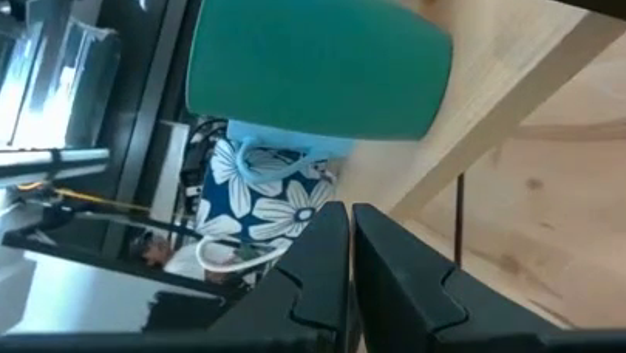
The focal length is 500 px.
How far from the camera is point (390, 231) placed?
0.089m

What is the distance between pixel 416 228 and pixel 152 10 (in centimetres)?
329.5

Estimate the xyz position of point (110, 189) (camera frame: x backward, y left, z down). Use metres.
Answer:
(-3.486, 1.404, 0.087)

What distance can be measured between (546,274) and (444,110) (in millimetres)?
199

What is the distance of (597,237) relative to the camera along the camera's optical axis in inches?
12.05

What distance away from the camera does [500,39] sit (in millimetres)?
166

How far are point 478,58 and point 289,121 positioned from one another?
85 mm

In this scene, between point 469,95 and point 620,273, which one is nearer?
point 469,95

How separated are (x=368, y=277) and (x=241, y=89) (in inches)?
5.19

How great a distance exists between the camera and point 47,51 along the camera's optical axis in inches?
117.14

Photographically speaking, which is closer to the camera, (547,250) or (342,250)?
(342,250)

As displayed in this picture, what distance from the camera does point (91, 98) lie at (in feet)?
10.966

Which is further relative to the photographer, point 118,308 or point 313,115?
point 118,308

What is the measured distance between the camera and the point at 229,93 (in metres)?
0.207

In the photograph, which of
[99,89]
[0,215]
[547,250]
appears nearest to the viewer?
[547,250]

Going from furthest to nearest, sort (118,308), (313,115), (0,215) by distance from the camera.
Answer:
(0,215)
(118,308)
(313,115)

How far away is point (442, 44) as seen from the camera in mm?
218

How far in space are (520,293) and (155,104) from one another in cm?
337.3

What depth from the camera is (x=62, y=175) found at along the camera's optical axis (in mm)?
3074

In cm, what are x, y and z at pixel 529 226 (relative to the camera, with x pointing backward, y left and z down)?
(-38.2, -16.4, 3.8)

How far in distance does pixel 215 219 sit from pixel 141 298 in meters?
1.977

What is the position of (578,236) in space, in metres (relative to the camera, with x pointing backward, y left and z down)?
(-0.324, -0.171, 0.038)

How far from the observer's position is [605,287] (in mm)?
291
